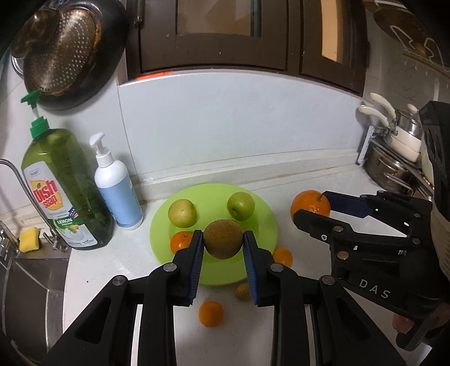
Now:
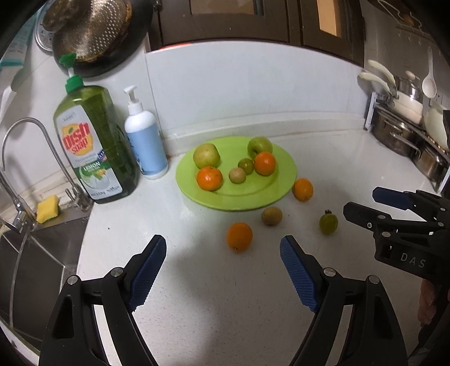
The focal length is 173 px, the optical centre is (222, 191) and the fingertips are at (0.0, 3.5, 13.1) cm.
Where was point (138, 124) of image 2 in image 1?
[108, 178]
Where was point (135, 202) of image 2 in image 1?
[111, 254]
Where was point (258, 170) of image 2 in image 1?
[236, 232]
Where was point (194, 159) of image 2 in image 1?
[169, 217]
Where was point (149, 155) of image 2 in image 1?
[122, 209]
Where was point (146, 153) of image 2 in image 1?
[118, 207]
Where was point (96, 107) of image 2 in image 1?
[62, 160]
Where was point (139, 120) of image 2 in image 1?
[109, 174]
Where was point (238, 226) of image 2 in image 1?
[209, 308]
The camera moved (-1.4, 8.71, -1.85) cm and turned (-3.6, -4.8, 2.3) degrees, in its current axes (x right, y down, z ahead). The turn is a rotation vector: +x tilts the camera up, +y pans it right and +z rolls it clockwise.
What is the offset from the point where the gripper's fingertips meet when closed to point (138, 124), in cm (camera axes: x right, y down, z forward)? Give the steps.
In image 1: (108, 178)
Lens distortion: too large to triangulate
Depth by eye ≈ 25.1 cm
Right of the camera ≈ -14.2 cm
Down from the camera ≈ -11.2 cm
From the fingertips = (right, down, depth) - fingertips = (-14.2, -11.2, 25.1) - (0.0, 3.5, 13.1) = (-14.2, -14.7, 12.0) cm
If I closed now, would that point be between the fingertips? no
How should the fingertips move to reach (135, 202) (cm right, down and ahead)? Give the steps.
In image 1: (111, 254)
Lens distortion: too large to triangulate
Depth by eye ≈ 29.1 cm
Right of the camera ≈ -16.0 cm
Down from the camera ≈ 2.0 cm
From the fingertips = (right, down, depth) - fingertips = (-16.0, 2.0, 29.1) - (0.0, 3.5, 13.1) = (-16.0, -1.5, 16.0) cm
If I closed now, would that point be between the fingertips? no
